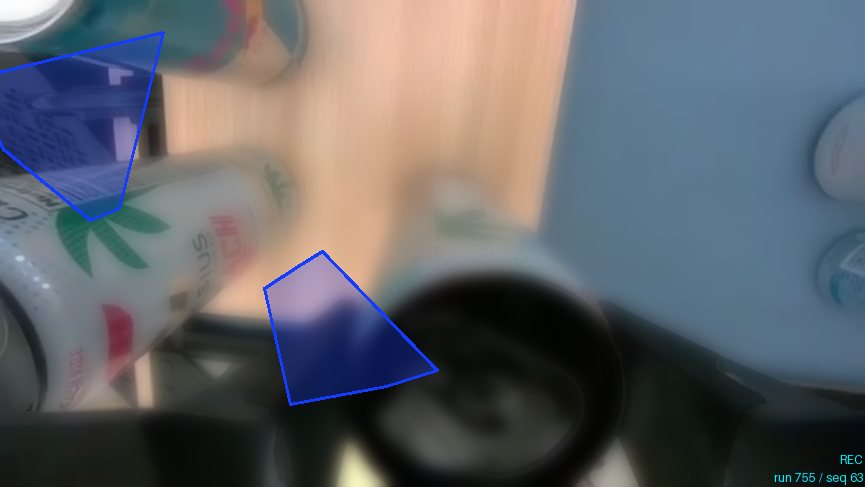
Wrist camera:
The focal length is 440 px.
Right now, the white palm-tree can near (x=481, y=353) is 1.0 inches from the gripper tips.
